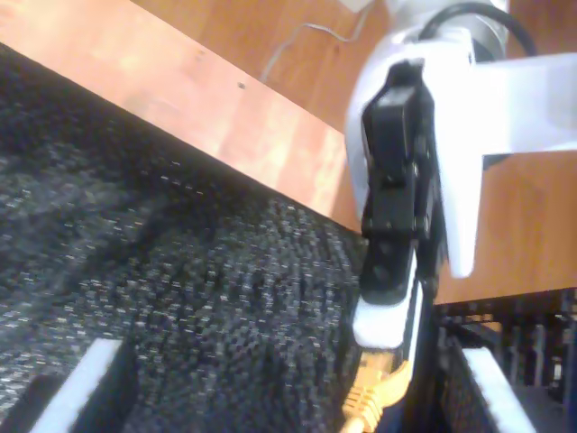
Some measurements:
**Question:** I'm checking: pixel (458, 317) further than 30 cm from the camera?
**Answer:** yes

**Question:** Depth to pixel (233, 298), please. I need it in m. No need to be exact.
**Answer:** roughly 0.55 m

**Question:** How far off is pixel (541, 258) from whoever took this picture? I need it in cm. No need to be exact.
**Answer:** roughly 214 cm

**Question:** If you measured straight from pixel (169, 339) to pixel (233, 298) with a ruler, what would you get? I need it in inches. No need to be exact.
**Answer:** roughly 3 in

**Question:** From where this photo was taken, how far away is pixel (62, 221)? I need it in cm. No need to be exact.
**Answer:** roughly 48 cm

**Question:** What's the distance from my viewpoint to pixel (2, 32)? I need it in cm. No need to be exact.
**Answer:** roughly 58 cm

